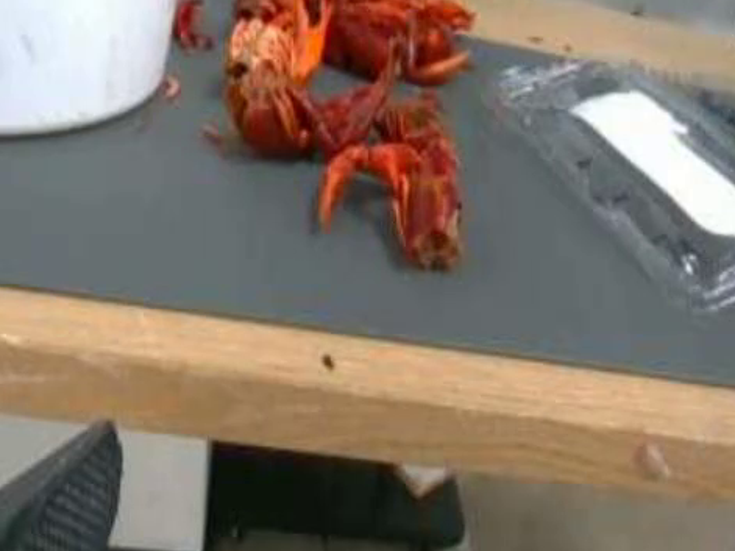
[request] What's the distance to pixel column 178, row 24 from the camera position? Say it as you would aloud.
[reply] forty-nine centimetres
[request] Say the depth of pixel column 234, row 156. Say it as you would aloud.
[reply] thirty-six centimetres
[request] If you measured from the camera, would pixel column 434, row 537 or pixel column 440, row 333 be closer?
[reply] pixel column 440, row 333
